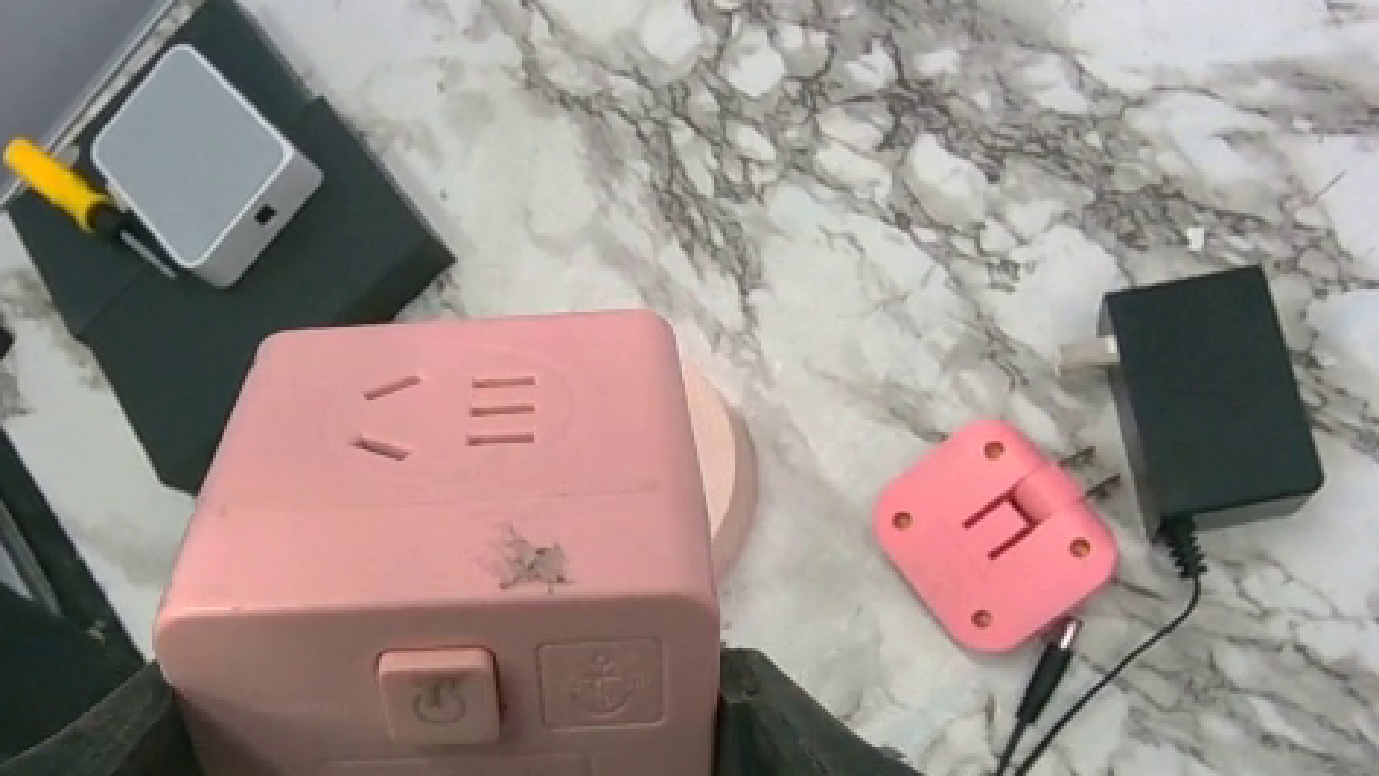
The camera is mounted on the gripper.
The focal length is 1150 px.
Question: Once the picture is rotated 180 degrees, which would have the larger top-origin y pixel value, the black adapter @ x=1211, y=412 or the pale pink cube plug adapter @ x=441, y=628?
A) the black adapter
B) the pale pink cube plug adapter
Answer: A

Question: If the arm reached for the image centre instead of the black adapter @ x=1211, y=412, which way would it need to shift to reach the black adapter @ x=1211, y=412, right or left?
A) left
B) right
Answer: B

Question: Which direction, right or left, is a sideways-moving arm going if it passes over the black adapter @ x=1211, y=412 before the pale pink cube plug adapter @ x=441, y=628?
A) left
B) right
Answer: A

Question: Does the pale pink cube plug adapter @ x=441, y=628 miss out on being the less distant of it and the black adapter @ x=1211, y=412 from the lens?
A) no
B) yes
Answer: A

Question: Were the photo printed and hung upside down on a wall, which of the black adapter @ x=1211, y=412 or the pale pink cube plug adapter @ x=441, y=628 would be seen nearer the floor?
A) the black adapter
B) the pale pink cube plug adapter
Answer: A

